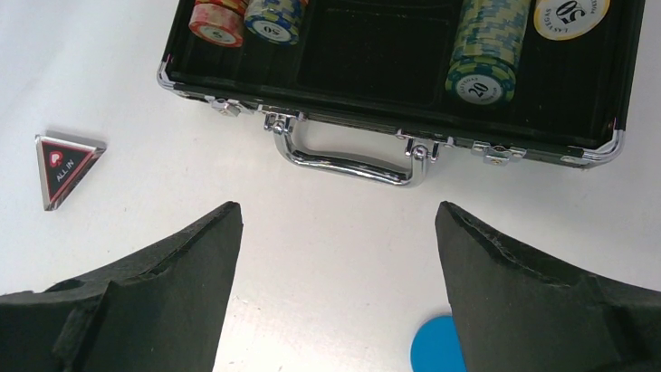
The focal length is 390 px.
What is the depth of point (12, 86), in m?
0.37
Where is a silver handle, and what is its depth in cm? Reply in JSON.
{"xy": [365, 168], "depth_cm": 26.4}
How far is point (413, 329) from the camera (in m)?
0.25
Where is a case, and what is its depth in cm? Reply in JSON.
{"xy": [358, 79], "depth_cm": 26.9}
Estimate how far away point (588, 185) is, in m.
0.24
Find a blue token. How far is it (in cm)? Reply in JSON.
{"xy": [437, 363], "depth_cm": 24.0}
